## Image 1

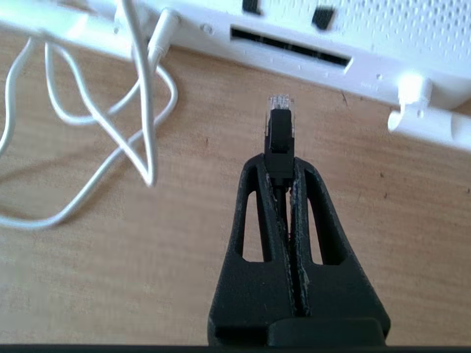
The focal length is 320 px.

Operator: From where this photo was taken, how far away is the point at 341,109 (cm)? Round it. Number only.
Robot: 17
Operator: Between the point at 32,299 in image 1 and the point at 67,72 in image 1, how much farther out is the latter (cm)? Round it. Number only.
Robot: 3
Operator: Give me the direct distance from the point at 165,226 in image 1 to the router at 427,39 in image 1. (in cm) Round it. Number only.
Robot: 14
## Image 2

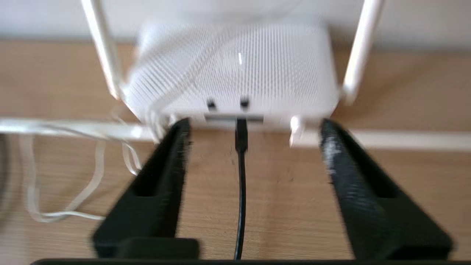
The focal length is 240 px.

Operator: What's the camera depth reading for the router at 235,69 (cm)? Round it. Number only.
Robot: 22
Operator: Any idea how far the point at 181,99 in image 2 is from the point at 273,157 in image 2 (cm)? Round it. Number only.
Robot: 10
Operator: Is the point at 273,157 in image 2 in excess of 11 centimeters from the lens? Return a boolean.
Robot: True
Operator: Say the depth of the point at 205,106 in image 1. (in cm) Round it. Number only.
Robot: 17
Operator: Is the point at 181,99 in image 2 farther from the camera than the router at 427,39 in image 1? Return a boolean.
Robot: True
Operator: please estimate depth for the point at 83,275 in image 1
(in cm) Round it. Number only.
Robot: 15
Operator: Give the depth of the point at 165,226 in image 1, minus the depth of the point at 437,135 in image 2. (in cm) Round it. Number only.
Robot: -6
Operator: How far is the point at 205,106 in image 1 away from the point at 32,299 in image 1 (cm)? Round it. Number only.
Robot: 12
